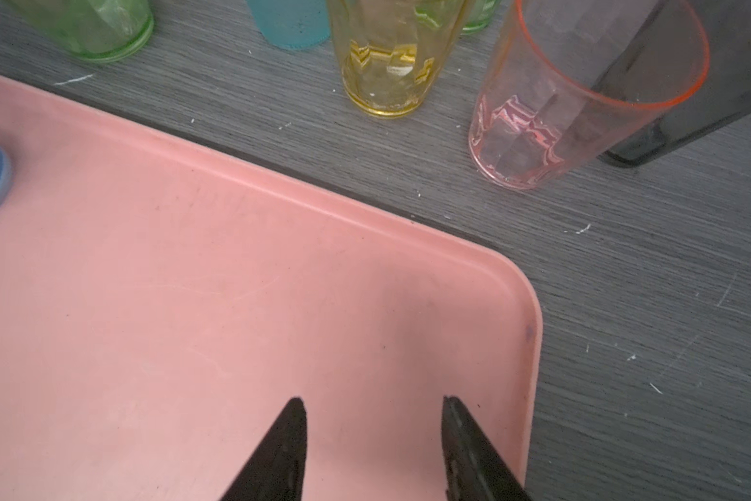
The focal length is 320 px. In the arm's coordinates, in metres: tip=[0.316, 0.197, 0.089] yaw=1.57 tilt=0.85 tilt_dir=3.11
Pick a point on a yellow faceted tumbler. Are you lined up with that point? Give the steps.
Yellow faceted tumbler: pixel (384, 42)
Going straight down, the gripper lands at: (369, 392)
Gap right in the image ≈ 0.005 m
Gap up in the image ≈ 0.152 m
Image right, in the arm's axes = (cos(yaw), sin(yaw)) = (cos(1.57), sin(1.57)) = (0.001, 1.000)
Image up, in the arm's axes = (-sin(yaw), cos(yaw)) = (-1.000, 0.001)
Move = gap right * image right + gap up * image up = 0.005 * (0.001, 1.000) + 0.152 * (-1.000, 0.001) = (-0.152, 0.005) m
Goal = tip + move = (0.316, 0.197) + (-0.152, 0.005) = (0.164, 0.202) m
Distance to move = sqrt((-0.152)^2 + 0.005^2) = 0.152 m
Lined up (within 0.02 m)? 0.152 >= 0.02, so no
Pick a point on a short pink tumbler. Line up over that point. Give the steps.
Short pink tumbler: pixel (561, 92)
Going straight down, the gripper lands at: (369, 392)
Gap right in the image ≈ 0.074 m
Gap up in the image ≈ 0.106 m
Image right, in the arm's axes = (cos(yaw), sin(yaw)) = (cos(1.57), sin(1.57)) = (0.001, 1.000)
Image up, in the arm's axes = (-sin(yaw), cos(yaw)) = (-1.000, 0.001)
Move = gap right * image right + gap up * image up = 0.074 * (0.001, 1.000) + 0.106 * (-1.000, 0.001) = (-0.106, 0.074) m
Goal = tip + move = (0.316, 0.197) + (-0.106, 0.074) = (0.210, 0.271) m
Distance to move = sqrt((-0.106)^2 + 0.074^2) = 0.129 m
Lined up before the move (within 0.02 m)? 0.129 >= 0.02, so no
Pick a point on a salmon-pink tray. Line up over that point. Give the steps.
Salmon-pink tray: pixel (169, 289)
Going straight down, the gripper lands at: (369, 392)
Gap right in the image ≈ -0.107 m
Gap up in the image ≈ 0.048 m
Image right, in the arm's axes = (cos(yaw), sin(yaw)) = (cos(1.57), sin(1.57)) = (0.001, 1.000)
Image up, in the arm's axes = (-sin(yaw), cos(yaw)) = (-1.000, 0.001)
Move = gap right * image right + gap up * image up = -0.107 * (0.001, 1.000) + 0.048 * (-1.000, 0.001) = (-0.048, -0.107) m
Goal = tip + move = (0.316, 0.197) + (-0.048, -0.107) = (0.268, 0.090) m
Distance to move = sqrt((-0.048)^2 + (-0.107)^2) = 0.117 m
Lined up before the move (within 0.02 m)? 0.117 >= 0.02, so no
